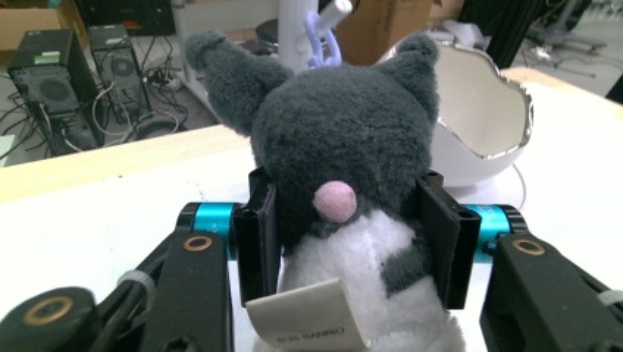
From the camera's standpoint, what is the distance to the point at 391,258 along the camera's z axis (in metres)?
0.08

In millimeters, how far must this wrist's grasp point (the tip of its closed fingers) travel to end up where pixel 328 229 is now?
31

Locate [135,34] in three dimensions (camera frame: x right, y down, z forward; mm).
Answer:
(-1207, -975, 2186)

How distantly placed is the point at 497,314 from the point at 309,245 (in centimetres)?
4.6

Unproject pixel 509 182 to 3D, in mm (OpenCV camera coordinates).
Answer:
(181, 7, 288)

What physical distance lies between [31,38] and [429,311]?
1680 millimetres

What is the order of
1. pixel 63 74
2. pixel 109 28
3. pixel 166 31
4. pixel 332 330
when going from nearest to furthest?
pixel 332 330
pixel 63 74
pixel 109 28
pixel 166 31

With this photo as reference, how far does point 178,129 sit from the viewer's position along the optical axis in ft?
4.61

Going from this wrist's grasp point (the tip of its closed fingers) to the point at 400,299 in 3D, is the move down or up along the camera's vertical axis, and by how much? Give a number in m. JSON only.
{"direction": "down", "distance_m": 0.023}

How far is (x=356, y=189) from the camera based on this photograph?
86 millimetres

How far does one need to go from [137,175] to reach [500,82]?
0.33 m

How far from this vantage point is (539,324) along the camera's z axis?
0.164 feet

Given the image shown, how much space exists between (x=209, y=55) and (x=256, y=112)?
0.89 inches

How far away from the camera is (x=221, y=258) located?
0.06m

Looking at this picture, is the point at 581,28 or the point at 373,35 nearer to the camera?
the point at 373,35

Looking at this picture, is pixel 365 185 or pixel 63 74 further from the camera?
pixel 63 74

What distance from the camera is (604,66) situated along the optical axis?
2.58 m

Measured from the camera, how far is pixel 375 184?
3.38 inches

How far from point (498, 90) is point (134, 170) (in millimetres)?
336

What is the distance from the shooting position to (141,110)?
4.653 ft

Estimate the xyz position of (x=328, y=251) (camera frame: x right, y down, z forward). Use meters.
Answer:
(0.005, 0.019, 0.080)

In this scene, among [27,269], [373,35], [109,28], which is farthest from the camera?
[373,35]

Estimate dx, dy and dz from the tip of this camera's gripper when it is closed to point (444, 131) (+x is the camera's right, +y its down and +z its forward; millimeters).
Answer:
(78, -36, 98)

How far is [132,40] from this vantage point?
2127 mm

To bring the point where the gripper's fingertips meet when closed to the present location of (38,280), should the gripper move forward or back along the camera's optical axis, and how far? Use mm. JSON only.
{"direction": "forward", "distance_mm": 83}

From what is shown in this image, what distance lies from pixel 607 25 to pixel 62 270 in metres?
5.09

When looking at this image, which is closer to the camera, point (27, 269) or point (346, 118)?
point (346, 118)
